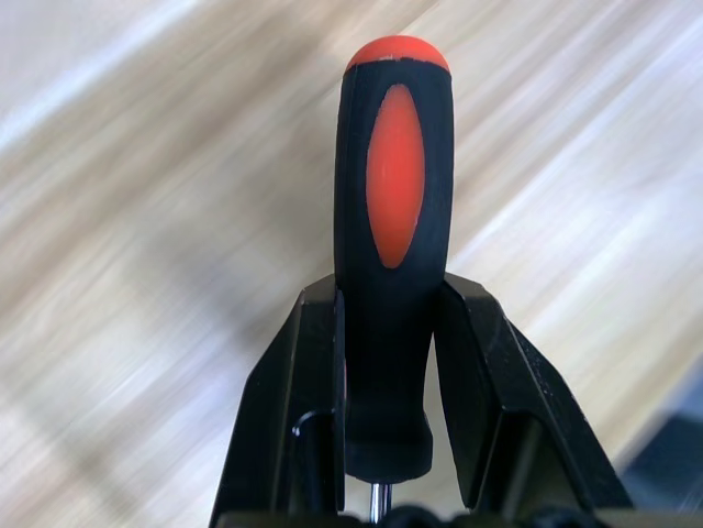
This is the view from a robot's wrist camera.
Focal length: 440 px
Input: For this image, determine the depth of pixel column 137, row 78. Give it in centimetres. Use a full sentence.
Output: In this image, the depth of pixel column 137, row 78 is roughly 14.6 cm.
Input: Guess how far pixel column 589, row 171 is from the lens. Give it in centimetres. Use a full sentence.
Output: In this image, the depth of pixel column 589, row 171 is roughly 15.8 cm.
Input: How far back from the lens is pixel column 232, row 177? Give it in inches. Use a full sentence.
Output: Measured from the camera, pixel column 232, row 177 is 5.7 in away.
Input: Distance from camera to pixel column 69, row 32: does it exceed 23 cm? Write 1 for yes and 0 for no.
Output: 0
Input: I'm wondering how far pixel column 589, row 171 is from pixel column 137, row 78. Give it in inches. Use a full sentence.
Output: Pixel column 589, row 171 lies at a distance from pixel column 137, row 78 of about 6.5 in.
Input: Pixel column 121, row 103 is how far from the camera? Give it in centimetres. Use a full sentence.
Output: From the lens, pixel column 121, row 103 is about 14.5 cm away.
